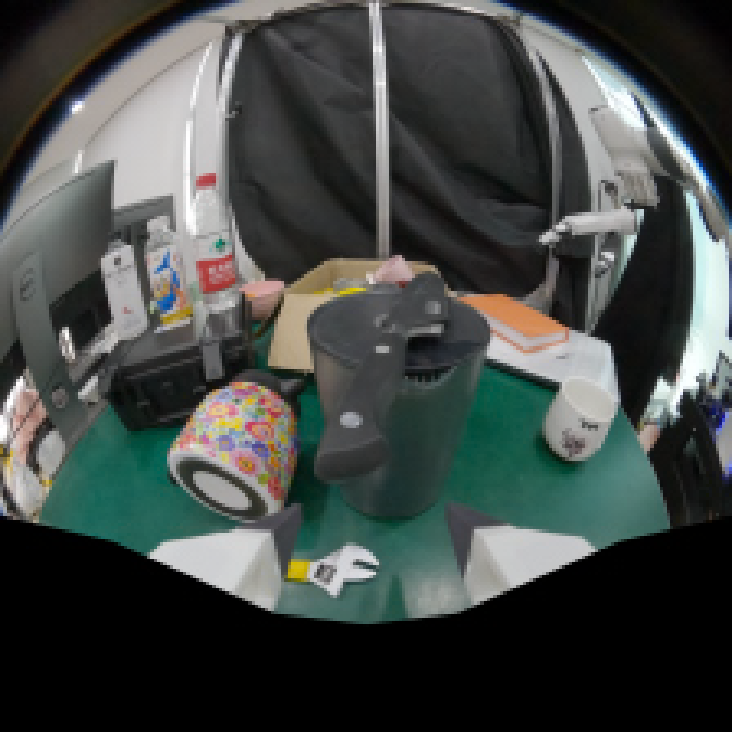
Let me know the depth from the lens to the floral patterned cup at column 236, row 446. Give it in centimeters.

20.0 cm

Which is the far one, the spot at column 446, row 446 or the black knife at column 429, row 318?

the spot at column 446, row 446

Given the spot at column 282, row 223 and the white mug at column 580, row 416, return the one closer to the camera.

the white mug at column 580, row 416

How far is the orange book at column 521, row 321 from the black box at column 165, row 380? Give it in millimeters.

644 mm

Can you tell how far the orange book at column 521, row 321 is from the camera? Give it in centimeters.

52.9 cm

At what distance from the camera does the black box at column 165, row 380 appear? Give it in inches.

12.6 in

